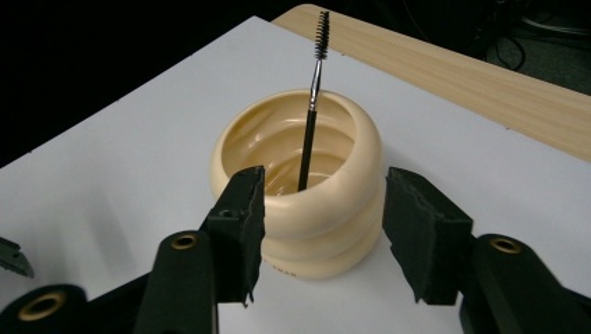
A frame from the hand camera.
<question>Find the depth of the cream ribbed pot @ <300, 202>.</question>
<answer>15.0 cm</answer>
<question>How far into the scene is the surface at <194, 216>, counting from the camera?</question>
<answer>28.1 cm</answer>
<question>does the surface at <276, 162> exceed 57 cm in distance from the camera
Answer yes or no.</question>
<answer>no</answer>
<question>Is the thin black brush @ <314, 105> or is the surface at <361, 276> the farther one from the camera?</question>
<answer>the surface at <361, 276></answer>
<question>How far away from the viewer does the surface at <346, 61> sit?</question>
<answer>36.6 cm</answer>
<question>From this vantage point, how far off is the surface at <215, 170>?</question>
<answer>17.4 cm</answer>
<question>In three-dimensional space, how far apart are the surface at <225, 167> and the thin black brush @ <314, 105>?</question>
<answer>6.5 cm</answer>
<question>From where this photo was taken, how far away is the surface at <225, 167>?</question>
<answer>18.0 cm</answer>
